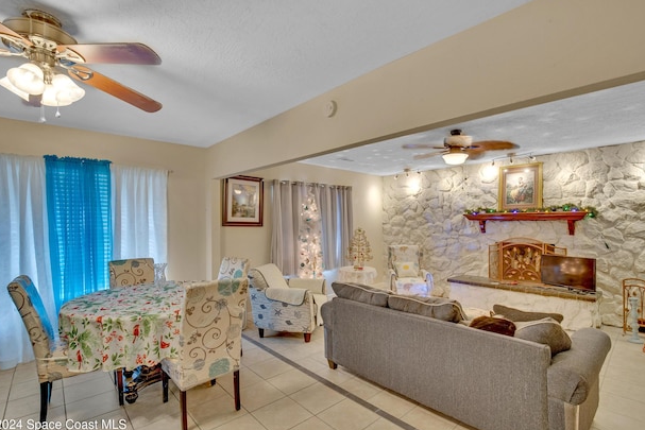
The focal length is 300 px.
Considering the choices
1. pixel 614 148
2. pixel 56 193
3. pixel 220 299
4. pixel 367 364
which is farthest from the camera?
pixel 614 148

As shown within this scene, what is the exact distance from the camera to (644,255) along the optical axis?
3767 mm

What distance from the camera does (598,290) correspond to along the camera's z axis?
4.00 metres

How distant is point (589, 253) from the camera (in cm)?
415

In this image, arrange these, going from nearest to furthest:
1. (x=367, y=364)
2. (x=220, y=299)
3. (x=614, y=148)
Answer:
(x=220, y=299) → (x=367, y=364) → (x=614, y=148)

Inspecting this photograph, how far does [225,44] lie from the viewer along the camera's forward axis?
5.95ft

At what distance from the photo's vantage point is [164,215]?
3.96 metres

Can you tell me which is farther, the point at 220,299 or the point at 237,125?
the point at 237,125

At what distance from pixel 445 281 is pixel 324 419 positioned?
4.04 meters

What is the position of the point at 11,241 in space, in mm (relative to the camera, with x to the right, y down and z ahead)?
(-3108, 266, 3049)

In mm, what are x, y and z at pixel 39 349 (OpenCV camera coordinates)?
(-1913, 914, 2059)

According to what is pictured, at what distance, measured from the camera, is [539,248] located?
4.56m

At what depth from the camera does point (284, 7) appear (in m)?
1.51

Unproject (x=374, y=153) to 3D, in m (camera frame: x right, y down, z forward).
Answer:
(0.76, -0.90, 4.43)

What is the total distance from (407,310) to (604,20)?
197cm

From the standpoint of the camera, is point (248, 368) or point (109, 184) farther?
point (109, 184)

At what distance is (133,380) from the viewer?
95.4 inches

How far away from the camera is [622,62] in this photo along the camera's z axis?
4.00 ft

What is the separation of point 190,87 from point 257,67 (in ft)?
2.19

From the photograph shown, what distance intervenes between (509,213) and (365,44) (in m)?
3.95

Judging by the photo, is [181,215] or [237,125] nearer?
[237,125]

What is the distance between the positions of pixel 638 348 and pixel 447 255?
8.48 ft

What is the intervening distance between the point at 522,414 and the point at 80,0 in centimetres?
318
